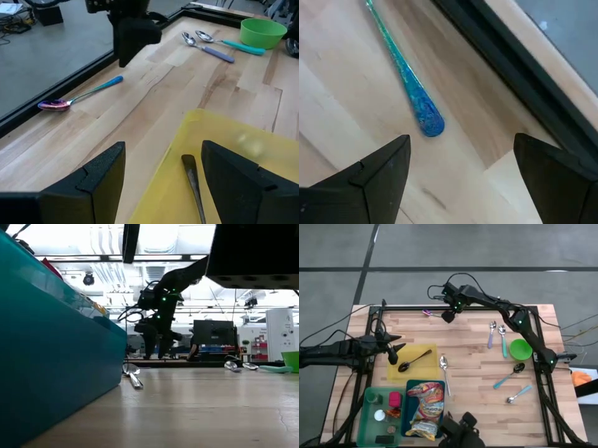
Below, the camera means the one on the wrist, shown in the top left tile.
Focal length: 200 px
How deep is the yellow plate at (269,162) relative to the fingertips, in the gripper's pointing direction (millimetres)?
155 mm.
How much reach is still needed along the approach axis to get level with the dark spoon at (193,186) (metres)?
0.118 m.
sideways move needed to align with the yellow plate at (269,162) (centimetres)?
16.9 cm right.
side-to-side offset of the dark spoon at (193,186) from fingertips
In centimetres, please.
5.1 cm right.
